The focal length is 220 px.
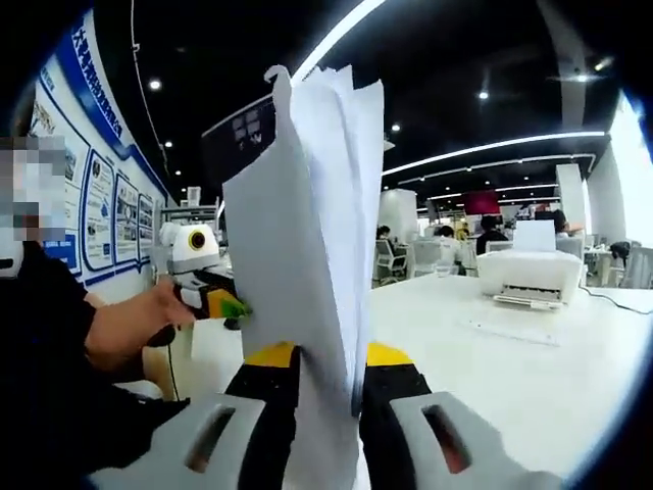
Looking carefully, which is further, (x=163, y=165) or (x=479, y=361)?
(x=163, y=165)

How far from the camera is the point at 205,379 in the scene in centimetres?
27.0

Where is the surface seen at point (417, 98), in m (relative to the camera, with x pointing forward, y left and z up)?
(2.239, -1.253, 2.064)

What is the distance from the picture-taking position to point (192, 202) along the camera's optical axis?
4110mm

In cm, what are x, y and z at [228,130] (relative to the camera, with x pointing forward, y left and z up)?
(82.8, 46.6, 55.8)

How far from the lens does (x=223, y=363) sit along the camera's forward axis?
32.8 cm

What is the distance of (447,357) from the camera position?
31.1 centimetres

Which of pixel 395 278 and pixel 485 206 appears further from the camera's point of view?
pixel 395 278

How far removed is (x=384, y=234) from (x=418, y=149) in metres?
1.875

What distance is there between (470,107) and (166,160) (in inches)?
221.45

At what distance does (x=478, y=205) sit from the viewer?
237.1 cm

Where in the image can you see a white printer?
(531,276)

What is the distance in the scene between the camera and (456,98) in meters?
2.026

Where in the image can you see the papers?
[306,256]

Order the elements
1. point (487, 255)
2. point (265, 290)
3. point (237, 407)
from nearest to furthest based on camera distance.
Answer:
point (237, 407)
point (265, 290)
point (487, 255)

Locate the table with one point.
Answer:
[531, 378]

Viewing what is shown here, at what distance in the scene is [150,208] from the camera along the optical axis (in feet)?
10.140

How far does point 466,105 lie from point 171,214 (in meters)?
6.493

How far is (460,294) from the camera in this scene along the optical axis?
66.9cm

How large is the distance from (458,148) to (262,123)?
4.104 m
